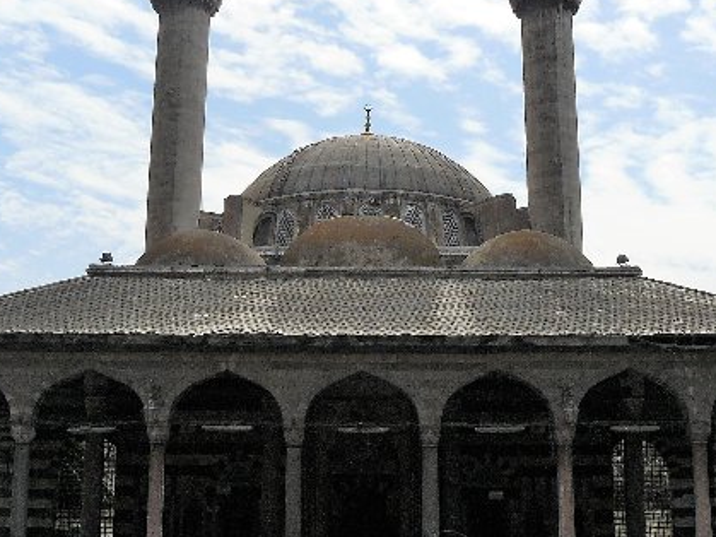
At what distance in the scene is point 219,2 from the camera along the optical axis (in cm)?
4467

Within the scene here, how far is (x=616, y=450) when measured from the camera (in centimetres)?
3111

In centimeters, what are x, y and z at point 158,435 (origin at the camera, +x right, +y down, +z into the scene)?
(-444, 370, 2496)

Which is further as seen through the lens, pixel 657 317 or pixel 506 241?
pixel 506 241

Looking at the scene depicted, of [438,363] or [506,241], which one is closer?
[438,363]

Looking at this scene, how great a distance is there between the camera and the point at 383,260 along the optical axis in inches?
1328

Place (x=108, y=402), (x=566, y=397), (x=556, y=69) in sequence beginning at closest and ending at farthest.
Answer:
(x=566, y=397)
(x=108, y=402)
(x=556, y=69)

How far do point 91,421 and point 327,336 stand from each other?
23.5 ft

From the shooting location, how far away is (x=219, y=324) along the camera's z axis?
25.8 m

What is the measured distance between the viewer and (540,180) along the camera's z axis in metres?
41.7

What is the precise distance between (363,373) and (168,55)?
2219 cm

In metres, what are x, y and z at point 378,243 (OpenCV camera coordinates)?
(0.64, -0.77, 34.24)

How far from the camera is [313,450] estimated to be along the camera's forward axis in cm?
2896

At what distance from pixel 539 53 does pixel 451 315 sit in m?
19.4

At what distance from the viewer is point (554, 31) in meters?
42.7

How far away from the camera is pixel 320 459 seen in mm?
28996

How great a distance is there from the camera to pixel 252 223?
43.8 metres

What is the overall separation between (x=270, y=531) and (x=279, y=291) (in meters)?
6.13

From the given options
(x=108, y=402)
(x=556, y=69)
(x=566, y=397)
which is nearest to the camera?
(x=566, y=397)

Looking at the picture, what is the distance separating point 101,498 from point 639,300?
15.0m

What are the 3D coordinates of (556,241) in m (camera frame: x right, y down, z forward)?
(6.25, -0.83, 34.82)

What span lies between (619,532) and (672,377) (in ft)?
25.1
